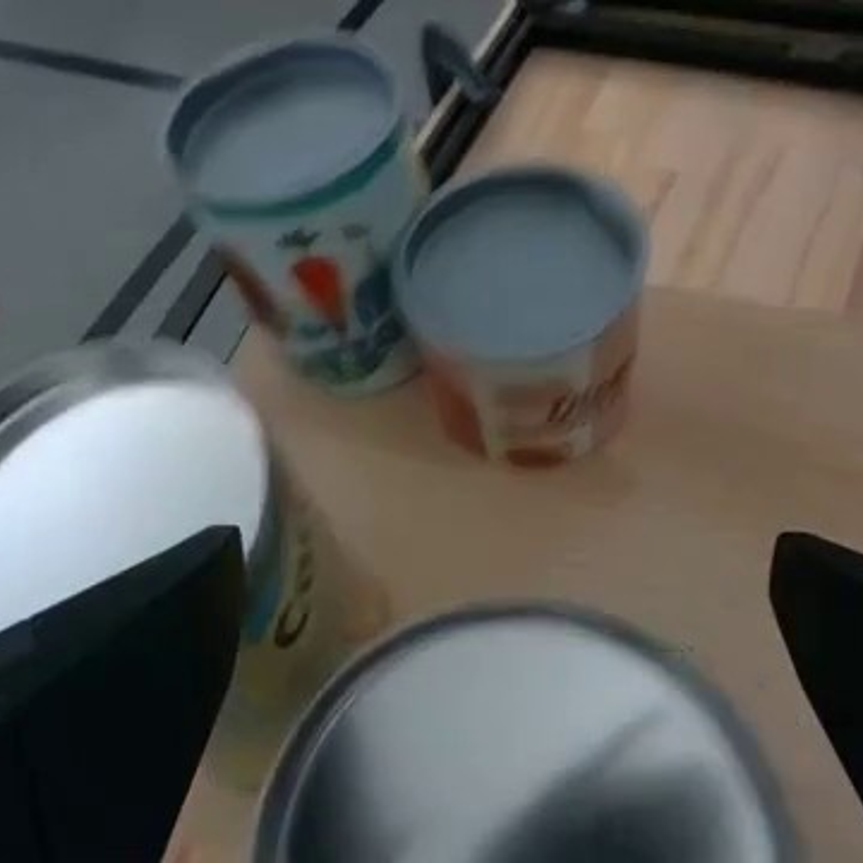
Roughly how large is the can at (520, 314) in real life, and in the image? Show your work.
Actual size ≈ 8.2 cm
Edges: (520, 166), (520, 463)
Size in pixels = 463 - 166 = 297 px
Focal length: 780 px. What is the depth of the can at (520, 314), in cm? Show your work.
Distance = focal length * actual size / size in pixels = 780 * 8.2 / 297 = 21.5 cm
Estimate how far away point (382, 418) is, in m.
0.246
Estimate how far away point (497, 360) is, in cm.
18.3
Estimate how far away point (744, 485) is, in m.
0.217
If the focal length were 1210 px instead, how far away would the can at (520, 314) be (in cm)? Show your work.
Distance = focal length * actual size / size in pixels = 1210 * 8.2 / 297 = 33.4 cm
